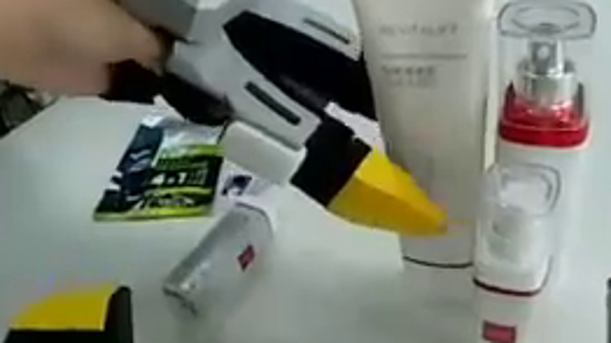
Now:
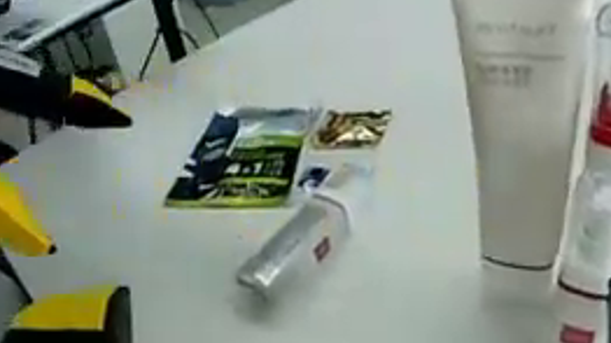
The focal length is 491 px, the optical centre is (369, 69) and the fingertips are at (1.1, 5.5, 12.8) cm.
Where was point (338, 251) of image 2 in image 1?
[263, 257]
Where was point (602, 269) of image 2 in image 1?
[517, 265]
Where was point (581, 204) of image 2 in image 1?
[490, 201]
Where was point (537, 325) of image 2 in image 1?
[461, 323]
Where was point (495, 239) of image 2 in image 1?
[413, 239]
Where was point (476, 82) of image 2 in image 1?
[383, 84]
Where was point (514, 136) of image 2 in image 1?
[422, 136]
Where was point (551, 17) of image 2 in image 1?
[452, 17]
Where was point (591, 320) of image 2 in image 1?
[510, 316]
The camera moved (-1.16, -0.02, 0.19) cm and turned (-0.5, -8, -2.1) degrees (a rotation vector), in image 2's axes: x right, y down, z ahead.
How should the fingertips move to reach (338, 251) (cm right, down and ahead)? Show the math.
Same point in image 1: (263, 257)
Lens distortion: too large to triangulate
Depth by eye ≈ 30.8 cm
Right of the camera ≈ -2.0 cm
Down from the camera ≈ 12.0 cm
From the fingertips = (right, down, depth) - fingertips = (-2.0, 12.0, 30.8) - (1.1, 5.5, 12.8) = (-3.1, 6.5, 18.0) cm
Would the fingertips close on that exact spot? no
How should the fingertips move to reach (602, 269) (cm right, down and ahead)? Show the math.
Same point in image 1: (517, 265)
Lens distortion: too large to triangulate
Depth by eye ≈ 15.0 cm
Right of the camera ≈ 8.3 cm
Down from the camera ≈ 7.1 cm
From the fingertips = (right, down, depth) - fingertips = (8.3, 7.1, 15.0) - (1.1, 5.5, 12.8) = (7.2, 1.6, 2.2) cm
Would the fingertips close on that exact spot? no
